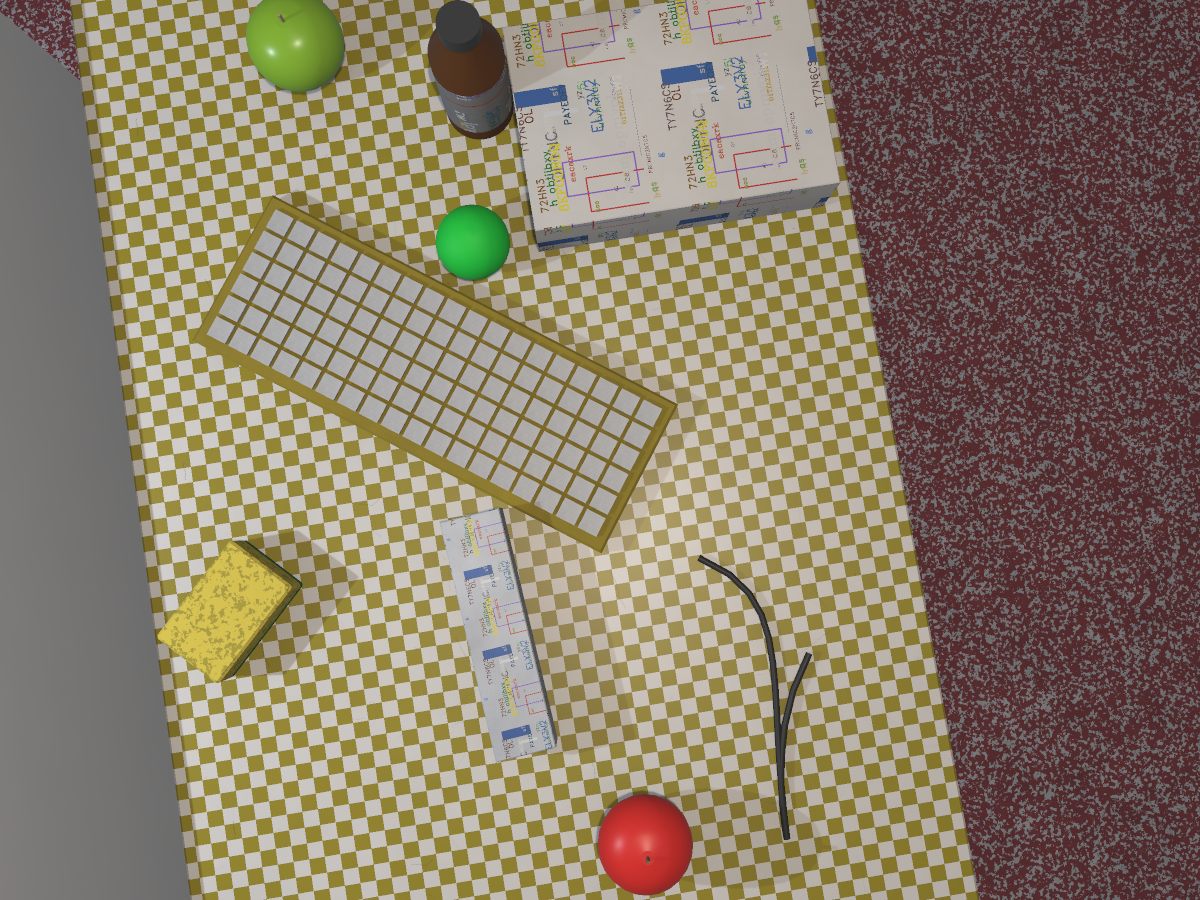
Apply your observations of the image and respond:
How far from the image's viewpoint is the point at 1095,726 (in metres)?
1.694

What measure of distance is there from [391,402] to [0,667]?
1.267ft

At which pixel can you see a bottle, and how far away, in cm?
[470, 71], 72.3 cm

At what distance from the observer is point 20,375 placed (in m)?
0.941

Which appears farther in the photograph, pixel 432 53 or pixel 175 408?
pixel 175 408

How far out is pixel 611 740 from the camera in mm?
804

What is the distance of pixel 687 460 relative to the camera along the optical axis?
819 mm

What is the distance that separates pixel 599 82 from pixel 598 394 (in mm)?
233

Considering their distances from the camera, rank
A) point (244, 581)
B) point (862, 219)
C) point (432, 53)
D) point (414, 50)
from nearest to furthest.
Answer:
point (432, 53) < point (244, 581) < point (414, 50) < point (862, 219)

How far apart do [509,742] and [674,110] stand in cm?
48.4

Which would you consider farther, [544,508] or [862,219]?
[862,219]

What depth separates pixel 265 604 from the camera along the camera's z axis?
0.774m

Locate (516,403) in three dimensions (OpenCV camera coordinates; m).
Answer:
(-0.064, -0.036, 0.803)

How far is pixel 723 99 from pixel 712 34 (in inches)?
1.99

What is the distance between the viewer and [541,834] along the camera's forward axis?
798mm

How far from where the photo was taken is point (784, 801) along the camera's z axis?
2.615 ft

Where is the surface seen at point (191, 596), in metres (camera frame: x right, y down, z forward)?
(-0.304, 0.109, 0.774)

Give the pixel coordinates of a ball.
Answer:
(472, 242)

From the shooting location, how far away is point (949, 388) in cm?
172.9
